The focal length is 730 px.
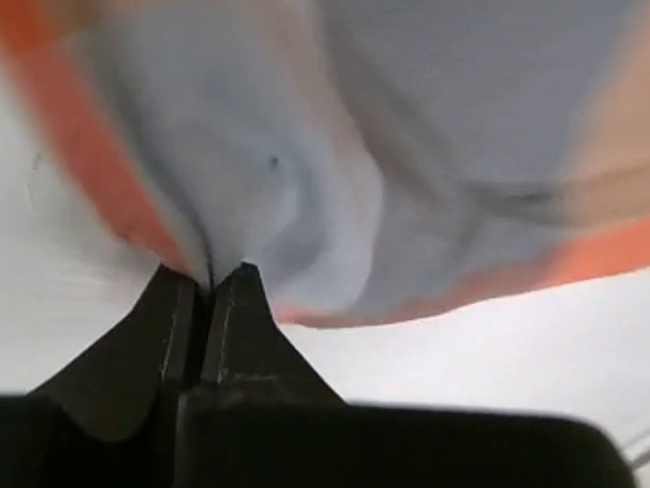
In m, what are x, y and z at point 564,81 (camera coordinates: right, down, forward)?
(0.069, -0.048, 0.217)

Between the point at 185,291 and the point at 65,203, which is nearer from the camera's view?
the point at 185,291

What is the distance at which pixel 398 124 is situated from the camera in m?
0.201

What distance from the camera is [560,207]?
0.832 feet

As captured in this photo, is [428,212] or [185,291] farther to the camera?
[428,212]

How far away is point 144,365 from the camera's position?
8.9cm

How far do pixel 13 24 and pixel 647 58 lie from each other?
182mm

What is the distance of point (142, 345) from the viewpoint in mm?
96

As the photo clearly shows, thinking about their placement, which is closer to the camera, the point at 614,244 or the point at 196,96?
the point at 196,96

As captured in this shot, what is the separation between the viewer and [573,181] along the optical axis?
0.247m

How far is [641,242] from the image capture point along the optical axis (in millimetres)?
296

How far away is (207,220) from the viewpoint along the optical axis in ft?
0.573

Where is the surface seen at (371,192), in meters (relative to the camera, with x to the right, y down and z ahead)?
(0.013, -0.015, 0.209)

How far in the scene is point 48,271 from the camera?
18.4cm

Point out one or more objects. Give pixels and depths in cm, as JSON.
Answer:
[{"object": "placemat", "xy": [420, 59], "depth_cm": 19.1}]

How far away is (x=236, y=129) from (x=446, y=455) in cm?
14.4

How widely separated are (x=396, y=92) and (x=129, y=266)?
86 millimetres
